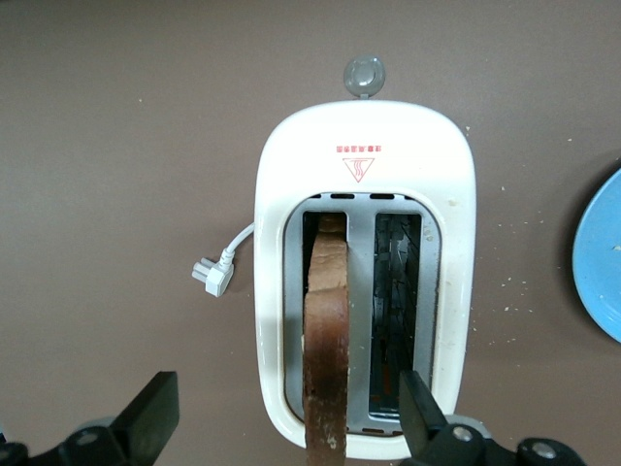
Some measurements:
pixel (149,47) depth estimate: 37 cm.
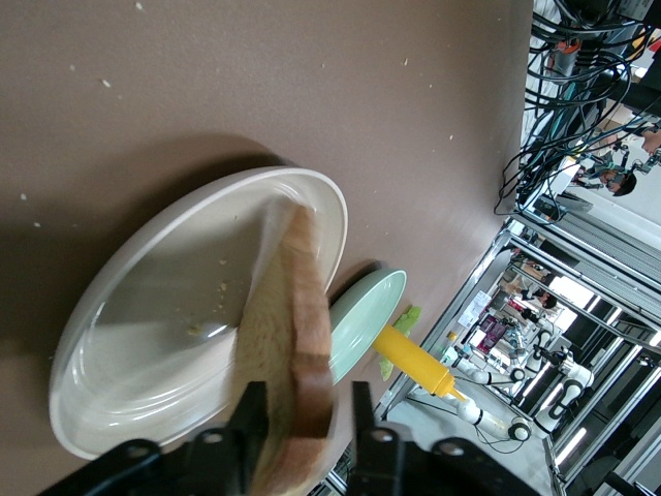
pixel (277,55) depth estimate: 19 cm.
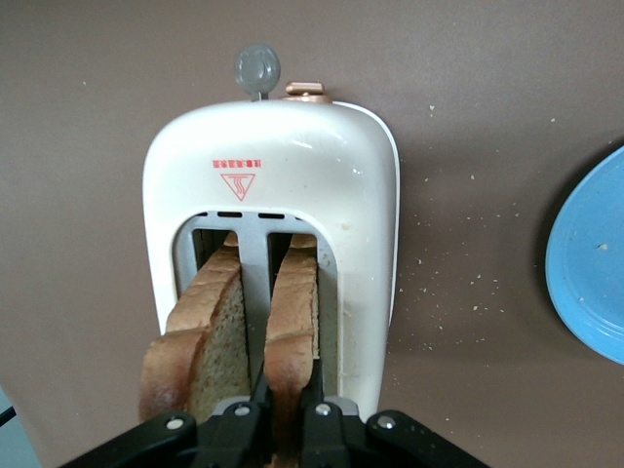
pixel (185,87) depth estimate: 34 cm.
